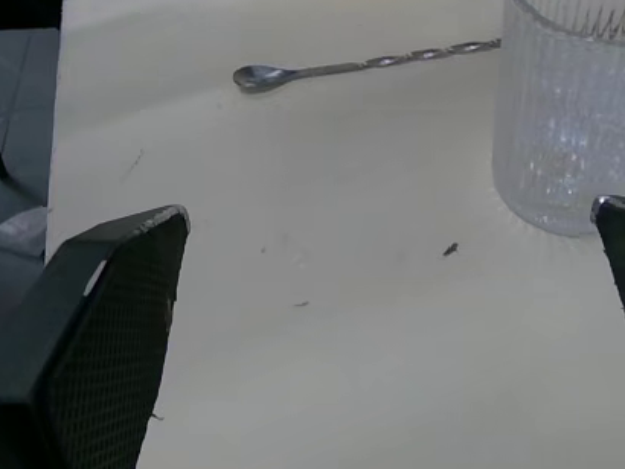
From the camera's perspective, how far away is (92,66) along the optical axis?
33.1 cm

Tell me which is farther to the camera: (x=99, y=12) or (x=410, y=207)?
(x=99, y=12)

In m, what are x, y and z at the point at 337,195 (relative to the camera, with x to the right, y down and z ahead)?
(0.011, -0.017, 0.257)

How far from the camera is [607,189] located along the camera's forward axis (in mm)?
204

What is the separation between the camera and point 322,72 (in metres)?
0.301

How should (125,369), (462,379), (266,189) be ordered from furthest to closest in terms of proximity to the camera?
1. (266,189)
2. (462,379)
3. (125,369)

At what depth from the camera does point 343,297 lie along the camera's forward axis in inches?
9.11

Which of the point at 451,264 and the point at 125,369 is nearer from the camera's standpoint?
the point at 125,369

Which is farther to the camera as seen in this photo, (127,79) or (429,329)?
(127,79)

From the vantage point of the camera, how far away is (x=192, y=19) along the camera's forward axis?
1.125 feet

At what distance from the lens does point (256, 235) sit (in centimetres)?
25.3

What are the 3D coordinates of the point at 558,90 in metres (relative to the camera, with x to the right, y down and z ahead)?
(0.076, -0.045, 0.178)

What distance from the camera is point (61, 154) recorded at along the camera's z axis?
11.66 inches

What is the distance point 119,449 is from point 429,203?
0.627 ft

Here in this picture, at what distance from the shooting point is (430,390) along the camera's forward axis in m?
0.207

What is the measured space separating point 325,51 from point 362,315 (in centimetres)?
15.3

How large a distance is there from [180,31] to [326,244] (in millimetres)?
173

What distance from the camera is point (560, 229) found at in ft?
0.749

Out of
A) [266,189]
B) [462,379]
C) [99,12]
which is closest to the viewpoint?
[462,379]

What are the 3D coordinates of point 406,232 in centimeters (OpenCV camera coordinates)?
(3.8, -0.1, 24.3)

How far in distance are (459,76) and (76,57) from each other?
21.5 cm

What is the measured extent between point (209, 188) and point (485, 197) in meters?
0.121
